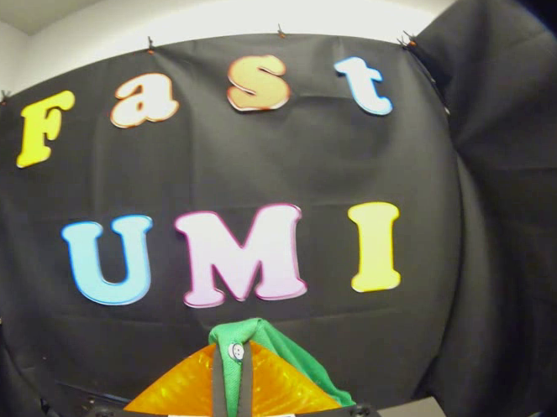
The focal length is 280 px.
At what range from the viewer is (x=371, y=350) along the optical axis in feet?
2.459

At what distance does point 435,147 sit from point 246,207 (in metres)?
0.709

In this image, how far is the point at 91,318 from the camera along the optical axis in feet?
2.221

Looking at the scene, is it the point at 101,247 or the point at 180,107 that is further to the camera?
the point at 180,107

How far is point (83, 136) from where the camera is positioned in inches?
29.52

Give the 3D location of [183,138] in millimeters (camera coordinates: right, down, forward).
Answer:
(-283, -251, 785)

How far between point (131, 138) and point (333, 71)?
748 millimetres

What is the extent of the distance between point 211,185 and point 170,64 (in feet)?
1.866

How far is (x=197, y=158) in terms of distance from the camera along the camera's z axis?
781 mm

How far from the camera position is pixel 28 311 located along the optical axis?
63.4 cm

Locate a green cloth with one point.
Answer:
[280, 351]

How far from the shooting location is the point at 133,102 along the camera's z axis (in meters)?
0.786

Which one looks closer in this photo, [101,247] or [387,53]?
[101,247]

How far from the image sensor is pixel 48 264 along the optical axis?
0.677 metres

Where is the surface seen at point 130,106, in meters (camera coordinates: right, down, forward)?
(-0.485, -0.413, 0.784)

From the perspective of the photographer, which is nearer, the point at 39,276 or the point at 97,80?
the point at 39,276

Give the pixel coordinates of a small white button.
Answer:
[235, 351]

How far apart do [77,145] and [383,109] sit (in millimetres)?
1066

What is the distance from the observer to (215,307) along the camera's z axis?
2.397ft
